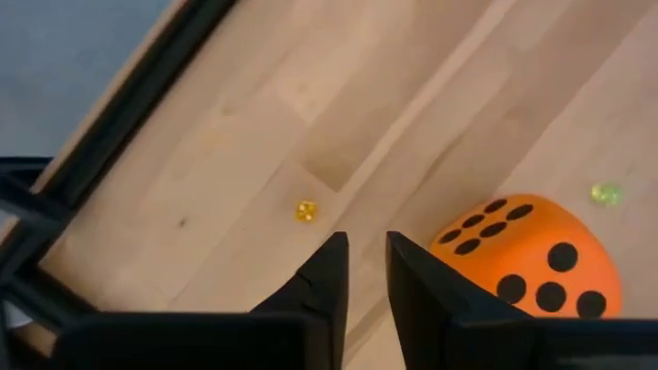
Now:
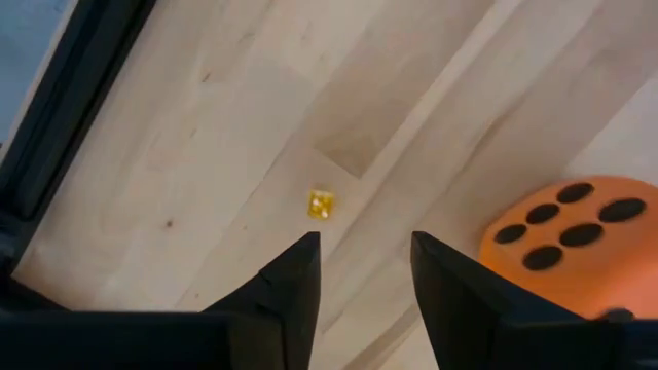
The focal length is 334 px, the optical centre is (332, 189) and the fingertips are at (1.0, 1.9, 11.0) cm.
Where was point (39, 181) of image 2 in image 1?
[85, 179]
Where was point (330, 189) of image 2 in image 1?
[314, 200]
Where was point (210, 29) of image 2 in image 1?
[233, 77]
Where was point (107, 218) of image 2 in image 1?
[131, 216]
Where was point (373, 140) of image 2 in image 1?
[349, 164]
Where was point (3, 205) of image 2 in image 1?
[55, 194]
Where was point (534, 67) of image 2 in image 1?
[466, 117]
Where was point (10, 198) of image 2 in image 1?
[61, 190]
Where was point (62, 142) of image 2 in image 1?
[109, 151]
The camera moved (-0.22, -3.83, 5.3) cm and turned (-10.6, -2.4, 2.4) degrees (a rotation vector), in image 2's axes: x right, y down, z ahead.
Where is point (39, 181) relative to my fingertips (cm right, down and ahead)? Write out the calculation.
In image 1: (85, 179)
Lens distortion: small
Without the rotation = (85, 179) rotated by (10.6, 2.4, -2.4) degrees = (100, 127)
Parallax in x = 100 - 39 = 61 px
Pixels from centre = 100 - 332 = -232 px
Depth = (focal length * move right - pixels from centre * move ahead) / parallax = (334 * (-0.22) - (-232) * 5.3) / 61 = (-73.48 - (-1229.6)) / 61 = 1156.12 / 61 = 19.0 cm
Right of the camera ~ -16.9 cm
Down from the camera ~ -0.4 cm
From the fingertips = (right, down, depth) - fingertips = (-16.9, -0.4, 19.0) - (1.0, 1.9, 11.0) = (-17.9, -2.3, 8.0) cm
Between the fingers? no
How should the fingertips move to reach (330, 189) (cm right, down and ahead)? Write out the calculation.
In image 1: (314, 200)
Lens distortion: small
Without the rotation = (314, 200) rotated by (10.6, 2.4, -2.4) degrees = (327, 138)
Parallax in y = 138 - 189 = -51 px
Pixels from centre = 138 - 189 = -51 px
Depth = (focal length * move down - pixels from centre * move ahead) / parallax = (334 * (-3.83) - (-51) * 5.3) / (-51) = (-1279.22 - (-270.3)) / (-51) = -1008.92 / (-51) = 19.8 cm
Right of the camera = (x - centre x) * depth / focal length = (330 - 332) * 19.8 / 334 = -0.1 cm
Down from the camera = (y - centre y) * depth / focal length = (189 - 189) * 19.8 / 334 = 0.0 cm
From the fingertips = (right, down, depth) - fingertips = (-0.1, 0.0, 19.8) - (1.0, 1.9, 11.0) = (-1.1, -1.9, 8.8) cm
Between the fingers? no
